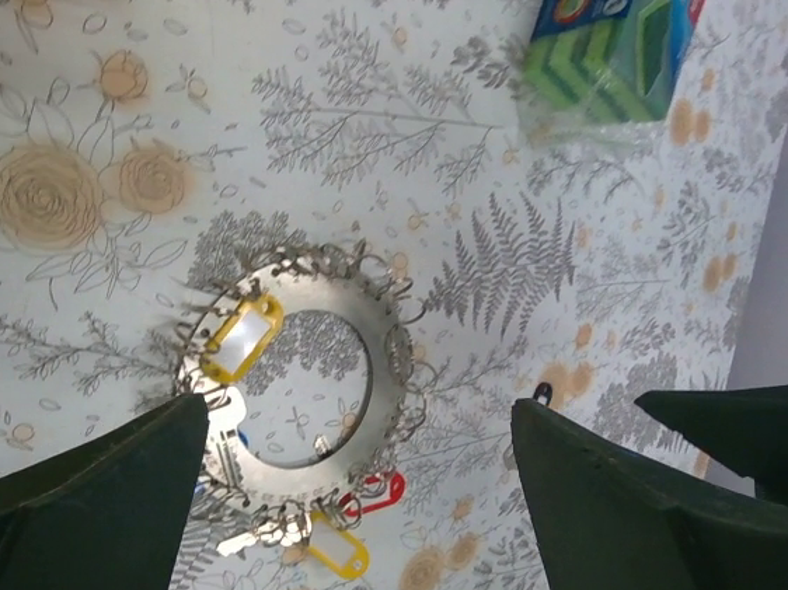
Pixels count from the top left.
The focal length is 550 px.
Query: If you flipped this picture across its vertical axis, on which side of the red tag seen at (393,494) would the yellow-tagged key seen at (234,349) be: right or left? Return JSON.
Result: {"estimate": "right"}
Query: Which side of the yellow-tagged key seen at (234,349) would I tap, right or left as seen in the image, to move it farther from the red tag seen at (393,494)? Return JSON.
Result: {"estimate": "right"}
